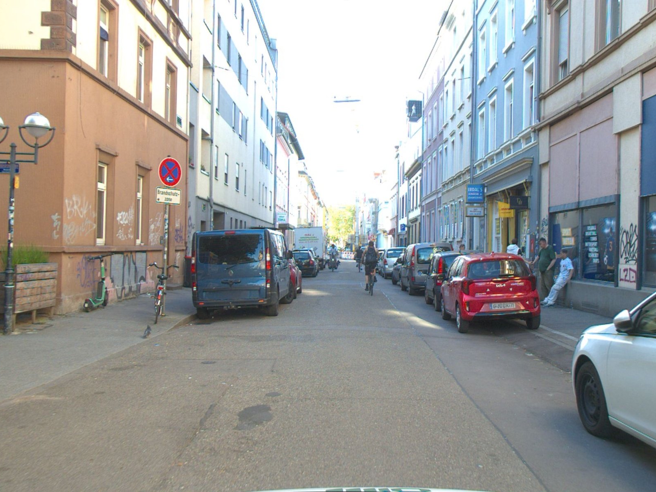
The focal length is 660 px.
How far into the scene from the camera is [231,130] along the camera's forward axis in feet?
110

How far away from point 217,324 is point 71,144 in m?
4.72

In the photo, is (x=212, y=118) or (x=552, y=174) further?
(x=212, y=118)

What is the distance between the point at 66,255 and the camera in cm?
1380

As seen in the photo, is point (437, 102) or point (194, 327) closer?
point (194, 327)

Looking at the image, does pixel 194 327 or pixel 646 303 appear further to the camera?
pixel 194 327

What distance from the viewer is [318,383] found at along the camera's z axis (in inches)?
292

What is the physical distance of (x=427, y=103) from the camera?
164 ft

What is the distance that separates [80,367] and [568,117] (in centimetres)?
1414

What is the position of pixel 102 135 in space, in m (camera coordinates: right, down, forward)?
(-5.30, -2.47, 15.66)

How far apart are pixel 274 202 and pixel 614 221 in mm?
42529

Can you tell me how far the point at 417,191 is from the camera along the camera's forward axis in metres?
54.8

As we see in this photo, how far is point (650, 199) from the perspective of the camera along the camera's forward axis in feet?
43.1

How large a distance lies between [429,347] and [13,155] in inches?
363

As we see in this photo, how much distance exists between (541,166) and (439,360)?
12.4m

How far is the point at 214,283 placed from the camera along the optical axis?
1467 cm

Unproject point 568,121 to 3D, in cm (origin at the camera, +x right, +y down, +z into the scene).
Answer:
(642, -317, 1750)

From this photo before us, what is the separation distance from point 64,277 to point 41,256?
0.89 meters

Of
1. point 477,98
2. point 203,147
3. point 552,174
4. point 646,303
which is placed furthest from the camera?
point 477,98

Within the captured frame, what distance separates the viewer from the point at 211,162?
28.5 m

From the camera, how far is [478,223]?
99.0 ft

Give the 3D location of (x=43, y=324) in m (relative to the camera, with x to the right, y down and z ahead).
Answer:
(-5.26, 1.39, 12.38)

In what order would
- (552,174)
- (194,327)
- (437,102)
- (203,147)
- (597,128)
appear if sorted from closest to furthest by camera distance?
(194,327)
(597,128)
(552,174)
(203,147)
(437,102)
